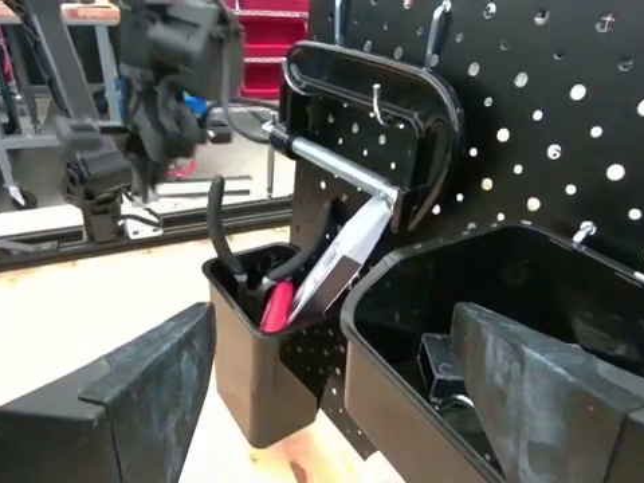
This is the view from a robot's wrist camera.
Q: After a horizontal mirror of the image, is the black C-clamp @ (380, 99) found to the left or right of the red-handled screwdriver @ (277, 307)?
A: left
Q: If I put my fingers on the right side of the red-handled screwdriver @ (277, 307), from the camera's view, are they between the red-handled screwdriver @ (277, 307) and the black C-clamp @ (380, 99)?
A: yes
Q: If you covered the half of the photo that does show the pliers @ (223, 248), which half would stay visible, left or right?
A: right
